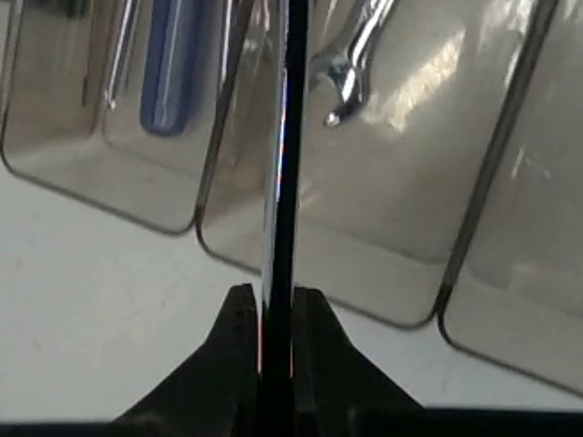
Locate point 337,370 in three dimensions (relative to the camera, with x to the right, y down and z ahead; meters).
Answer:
(0.007, 0.021, 0.100)

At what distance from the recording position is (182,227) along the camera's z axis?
0.766ft

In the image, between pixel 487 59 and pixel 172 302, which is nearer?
pixel 487 59

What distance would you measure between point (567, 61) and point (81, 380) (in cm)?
24.7

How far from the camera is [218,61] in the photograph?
0.269 m

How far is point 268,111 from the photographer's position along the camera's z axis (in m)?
0.265

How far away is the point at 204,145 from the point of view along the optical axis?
0.281 meters

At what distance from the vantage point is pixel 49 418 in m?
0.337

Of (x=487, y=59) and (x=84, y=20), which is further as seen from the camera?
(x=84, y=20)

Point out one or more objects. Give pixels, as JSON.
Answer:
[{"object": "thin silver wrench", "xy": [282, 88]}]

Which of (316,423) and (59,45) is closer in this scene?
(316,423)

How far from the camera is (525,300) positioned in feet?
0.833

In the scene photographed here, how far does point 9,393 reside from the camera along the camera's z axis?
342 millimetres

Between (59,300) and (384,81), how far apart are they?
0.178 meters

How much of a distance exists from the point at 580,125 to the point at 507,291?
0.064 m

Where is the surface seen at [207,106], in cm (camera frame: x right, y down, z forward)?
(-3.3, -4.4, 27.4)

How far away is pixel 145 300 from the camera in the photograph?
306mm

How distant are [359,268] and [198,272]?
7.4cm
